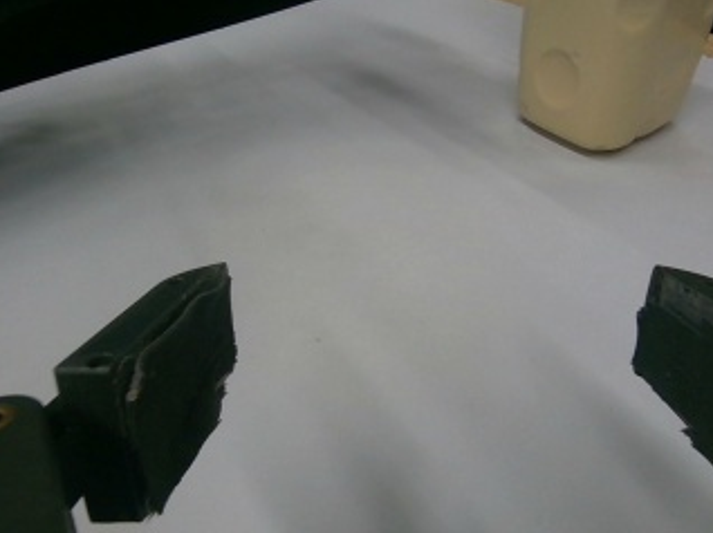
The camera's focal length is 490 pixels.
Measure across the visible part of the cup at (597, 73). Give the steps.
Physical span ≈ 9.6 cm
Endpoints: (521, 73), (693, 73)
Span in pixels = 693 − 521 = 172 px
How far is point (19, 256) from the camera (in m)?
0.278
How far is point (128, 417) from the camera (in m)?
0.063
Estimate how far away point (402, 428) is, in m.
0.179
